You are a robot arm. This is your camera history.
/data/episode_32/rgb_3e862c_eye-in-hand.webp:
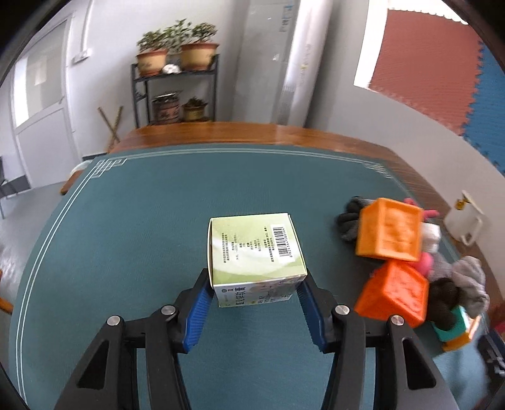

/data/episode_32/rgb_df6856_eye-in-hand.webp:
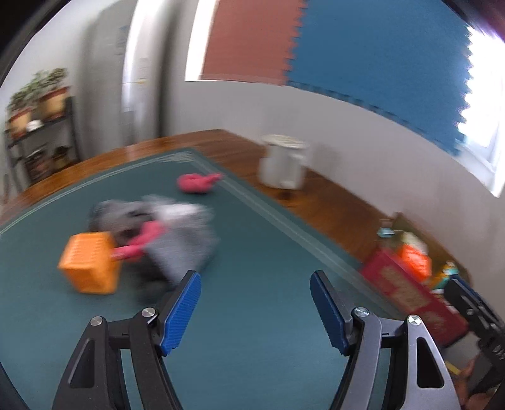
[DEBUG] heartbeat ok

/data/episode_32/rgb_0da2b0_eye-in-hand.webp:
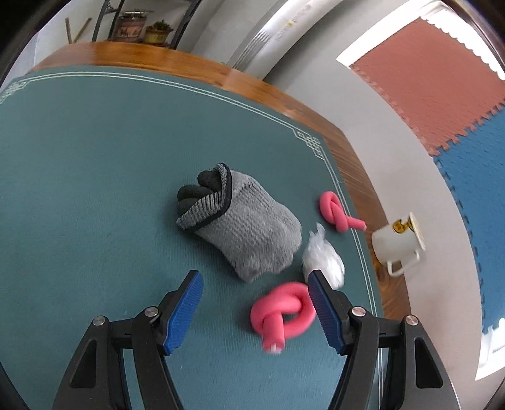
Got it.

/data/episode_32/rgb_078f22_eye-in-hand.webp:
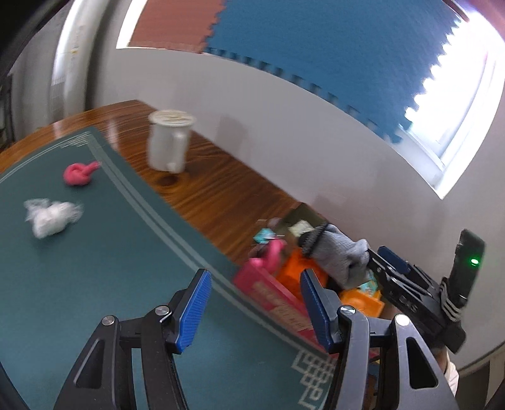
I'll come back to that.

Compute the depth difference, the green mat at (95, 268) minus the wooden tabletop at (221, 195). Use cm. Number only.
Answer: -17.9
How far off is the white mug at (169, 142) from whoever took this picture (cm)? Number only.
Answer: 28.7
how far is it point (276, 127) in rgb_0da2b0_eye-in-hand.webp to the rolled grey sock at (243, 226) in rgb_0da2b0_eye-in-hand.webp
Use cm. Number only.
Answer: 24.0
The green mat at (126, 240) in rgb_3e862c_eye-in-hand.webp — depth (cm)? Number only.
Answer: 19.5
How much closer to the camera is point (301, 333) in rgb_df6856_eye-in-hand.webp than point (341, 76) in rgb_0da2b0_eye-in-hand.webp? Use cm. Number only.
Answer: 44.8
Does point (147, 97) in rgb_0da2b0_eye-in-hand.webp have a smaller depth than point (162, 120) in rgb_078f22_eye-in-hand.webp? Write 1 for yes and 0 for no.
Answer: 1
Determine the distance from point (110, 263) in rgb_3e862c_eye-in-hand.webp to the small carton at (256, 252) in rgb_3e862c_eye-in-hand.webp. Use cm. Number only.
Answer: 18.1
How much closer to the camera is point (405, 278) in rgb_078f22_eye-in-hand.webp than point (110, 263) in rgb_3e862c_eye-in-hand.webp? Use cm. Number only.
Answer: 2.2
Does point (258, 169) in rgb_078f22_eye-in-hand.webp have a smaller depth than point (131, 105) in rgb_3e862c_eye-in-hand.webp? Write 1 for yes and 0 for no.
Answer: 1
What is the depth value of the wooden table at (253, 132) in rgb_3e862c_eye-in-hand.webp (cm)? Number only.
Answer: 46.8
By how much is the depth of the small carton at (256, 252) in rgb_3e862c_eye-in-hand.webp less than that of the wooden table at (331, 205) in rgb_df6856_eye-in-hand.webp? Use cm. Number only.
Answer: 30.2
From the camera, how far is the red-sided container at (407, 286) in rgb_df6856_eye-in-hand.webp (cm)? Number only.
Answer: 19.4
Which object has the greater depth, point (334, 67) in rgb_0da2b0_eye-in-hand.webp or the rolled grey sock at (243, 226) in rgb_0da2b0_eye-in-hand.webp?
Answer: point (334, 67) in rgb_0da2b0_eye-in-hand.webp
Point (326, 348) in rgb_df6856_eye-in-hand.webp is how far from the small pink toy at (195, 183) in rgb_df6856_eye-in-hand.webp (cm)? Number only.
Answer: 31.6
